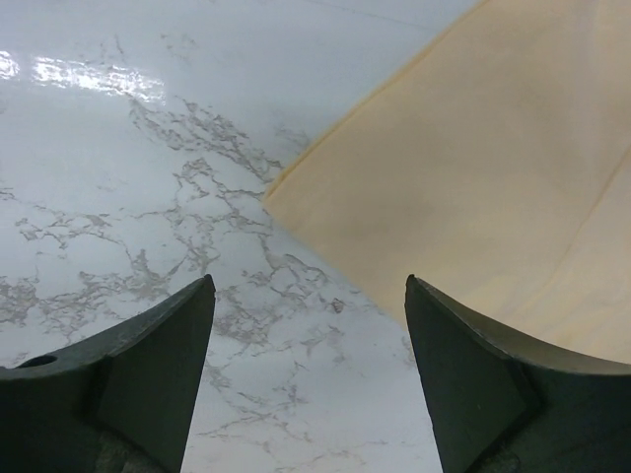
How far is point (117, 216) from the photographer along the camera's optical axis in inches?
7.53

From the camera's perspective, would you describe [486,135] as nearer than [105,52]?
No

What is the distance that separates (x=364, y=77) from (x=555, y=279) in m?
0.204

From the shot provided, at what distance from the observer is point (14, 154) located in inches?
6.64

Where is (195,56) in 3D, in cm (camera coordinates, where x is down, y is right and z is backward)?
(-7.7, -5.0, -16.2)

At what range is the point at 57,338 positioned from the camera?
0.221 metres

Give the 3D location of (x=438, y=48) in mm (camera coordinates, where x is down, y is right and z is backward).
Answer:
(-88, 58, -178)

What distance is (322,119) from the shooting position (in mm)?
186

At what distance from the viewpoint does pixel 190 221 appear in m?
0.200

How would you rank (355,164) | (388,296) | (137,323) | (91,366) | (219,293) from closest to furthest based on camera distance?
(91,366) < (137,323) < (355,164) < (219,293) < (388,296)

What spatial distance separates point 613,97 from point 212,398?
308 mm

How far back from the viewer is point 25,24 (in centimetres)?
14.7

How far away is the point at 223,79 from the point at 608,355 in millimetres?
381

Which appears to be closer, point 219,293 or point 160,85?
point 160,85

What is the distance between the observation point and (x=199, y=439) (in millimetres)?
291

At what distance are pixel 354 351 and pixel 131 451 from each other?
0.667ft

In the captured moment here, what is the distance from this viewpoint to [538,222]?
9.54 inches

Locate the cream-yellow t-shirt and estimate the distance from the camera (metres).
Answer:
[493,187], 0.223 metres
